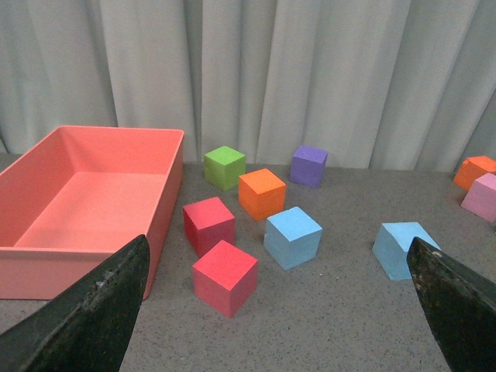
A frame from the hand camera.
In the end effector's frame, what displacement reaches the block at [225, 274], in centimeters? -> left by 3.7 / down by 20.5 / forward by 19.1
